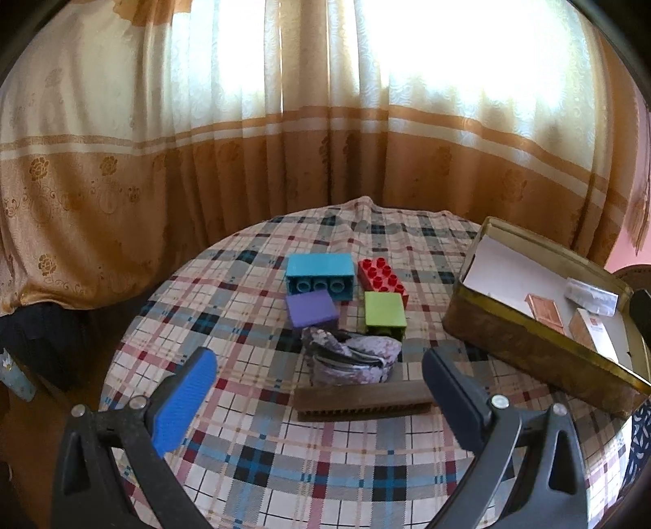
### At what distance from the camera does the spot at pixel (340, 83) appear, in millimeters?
482

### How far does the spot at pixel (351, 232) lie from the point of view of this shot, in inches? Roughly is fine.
13

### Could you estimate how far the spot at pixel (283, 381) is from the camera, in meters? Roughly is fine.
0.17

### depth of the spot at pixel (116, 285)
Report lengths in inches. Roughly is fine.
31

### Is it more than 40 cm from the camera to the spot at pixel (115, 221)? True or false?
True

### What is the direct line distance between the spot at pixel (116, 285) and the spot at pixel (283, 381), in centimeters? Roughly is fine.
103

